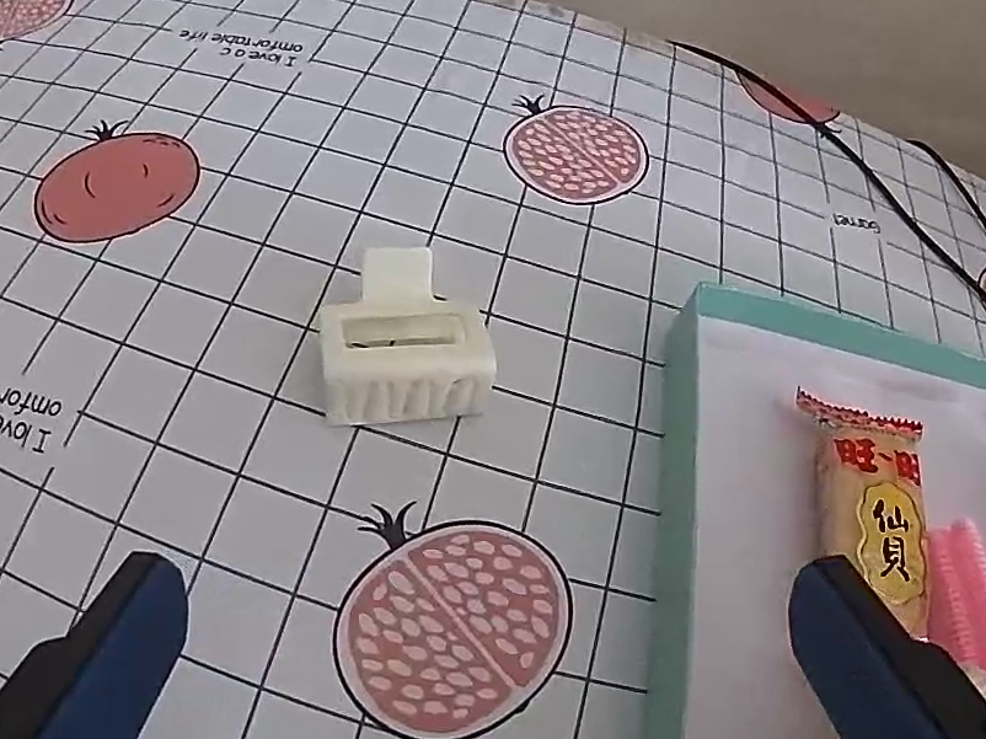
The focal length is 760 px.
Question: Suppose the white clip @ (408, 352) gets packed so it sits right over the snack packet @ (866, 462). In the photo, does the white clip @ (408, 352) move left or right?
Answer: right

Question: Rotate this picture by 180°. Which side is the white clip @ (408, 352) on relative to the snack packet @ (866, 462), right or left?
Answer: right

